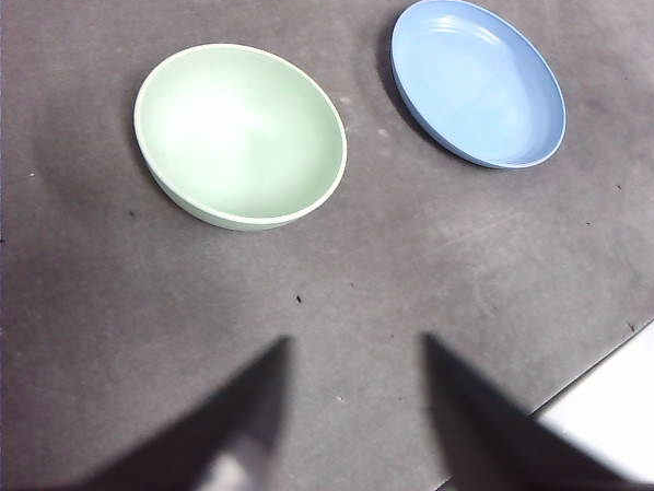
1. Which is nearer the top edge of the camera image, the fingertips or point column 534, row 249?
Point column 534, row 249.
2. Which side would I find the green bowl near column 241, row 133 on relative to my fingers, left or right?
left
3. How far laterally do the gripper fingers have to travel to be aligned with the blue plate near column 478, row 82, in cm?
right: 12.3
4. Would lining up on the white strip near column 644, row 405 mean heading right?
Yes.
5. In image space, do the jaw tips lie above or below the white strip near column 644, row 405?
Above.
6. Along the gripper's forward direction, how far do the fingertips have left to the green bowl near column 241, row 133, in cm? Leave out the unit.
27.1
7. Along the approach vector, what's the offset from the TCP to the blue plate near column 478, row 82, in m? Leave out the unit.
0.431
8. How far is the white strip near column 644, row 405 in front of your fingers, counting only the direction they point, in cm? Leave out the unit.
24.7
